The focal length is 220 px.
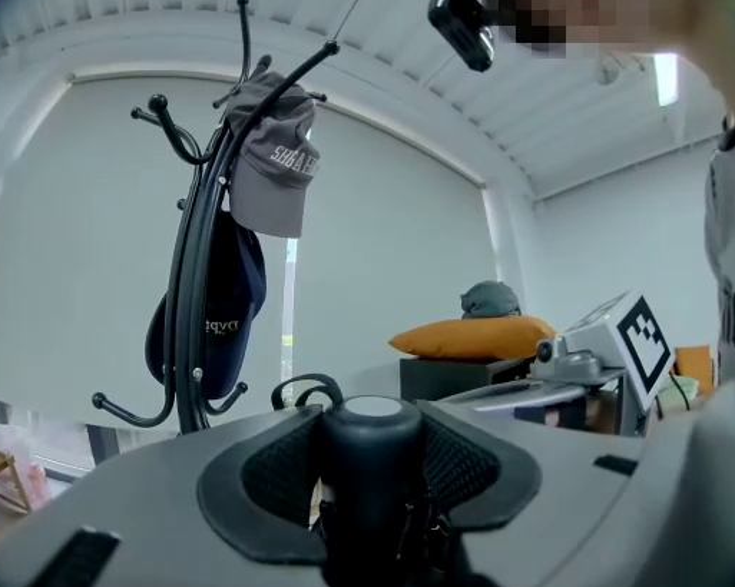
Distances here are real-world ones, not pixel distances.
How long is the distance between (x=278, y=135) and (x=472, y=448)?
0.357m

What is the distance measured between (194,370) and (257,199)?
228 millimetres

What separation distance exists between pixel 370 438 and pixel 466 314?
0.763 metres

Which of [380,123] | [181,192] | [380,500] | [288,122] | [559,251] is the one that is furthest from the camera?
[559,251]

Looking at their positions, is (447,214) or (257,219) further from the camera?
(447,214)

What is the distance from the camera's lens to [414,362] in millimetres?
738

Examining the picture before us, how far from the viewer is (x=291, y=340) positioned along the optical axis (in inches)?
33.06

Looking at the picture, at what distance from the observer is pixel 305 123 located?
25.4 centimetres

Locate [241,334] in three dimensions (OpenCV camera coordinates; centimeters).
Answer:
(-16.6, 5.2, 25.8)

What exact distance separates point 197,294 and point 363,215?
1.035 metres

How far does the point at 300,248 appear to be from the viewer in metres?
0.932

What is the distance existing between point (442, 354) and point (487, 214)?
1.877m

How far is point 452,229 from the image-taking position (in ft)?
5.042

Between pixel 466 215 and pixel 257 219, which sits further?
pixel 466 215

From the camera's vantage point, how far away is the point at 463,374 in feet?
1.851

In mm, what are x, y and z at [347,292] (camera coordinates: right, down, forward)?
(-94, -4, 1007)

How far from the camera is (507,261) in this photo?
1.745 meters

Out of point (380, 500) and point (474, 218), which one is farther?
point (474, 218)

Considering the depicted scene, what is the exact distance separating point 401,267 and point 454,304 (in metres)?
0.491

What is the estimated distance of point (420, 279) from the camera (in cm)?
126.6

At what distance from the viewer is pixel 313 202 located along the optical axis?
39.45 inches

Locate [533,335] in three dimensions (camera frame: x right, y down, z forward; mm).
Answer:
(426, 105, 466)

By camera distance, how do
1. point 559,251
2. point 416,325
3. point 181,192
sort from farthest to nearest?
point 559,251 → point 416,325 → point 181,192
